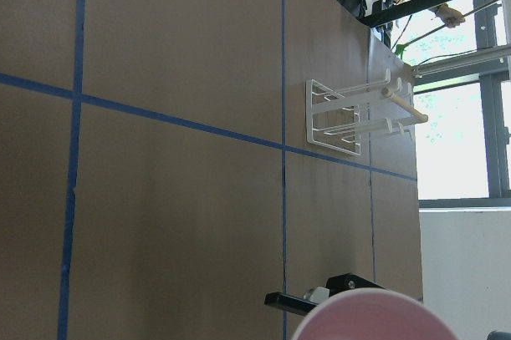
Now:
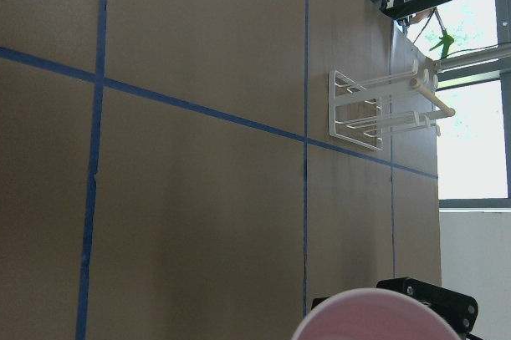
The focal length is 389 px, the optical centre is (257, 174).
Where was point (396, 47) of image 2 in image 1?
[374, 54]
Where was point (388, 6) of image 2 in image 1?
[366, 14]
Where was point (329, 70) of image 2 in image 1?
[307, 79]
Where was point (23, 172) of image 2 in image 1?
[3, 187]
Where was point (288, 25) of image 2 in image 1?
[265, 37]
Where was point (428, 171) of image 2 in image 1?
[408, 174]
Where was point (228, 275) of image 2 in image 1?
[208, 281]
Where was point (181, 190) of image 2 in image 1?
[159, 200]
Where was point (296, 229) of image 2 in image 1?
[275, 234]
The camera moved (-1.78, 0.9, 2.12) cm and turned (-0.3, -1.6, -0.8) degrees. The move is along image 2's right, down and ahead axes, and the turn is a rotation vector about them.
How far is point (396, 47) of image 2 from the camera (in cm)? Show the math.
In image 1: (374, 54)
Lens distortion: small
With the camera's turn undone = (374, 54) rotated by (0.3, 1.6, 0.8) degrees = (388, 52)
Parallax in x = 388 - 396 = -8 px, too small to triangulate
Estimated depth ~ 109.0 cm
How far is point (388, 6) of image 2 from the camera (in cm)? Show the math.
In image 1: (366, 14)
Lens distortion: small
With the camera's turn undone = (366, 14) rotated by (0.3, 1.6, 0.8) degrees = (380, 12)
Parallax in x = 380 - 388 = -8 px, too small to triangulate
Estimated depth ~ 125.6 cm
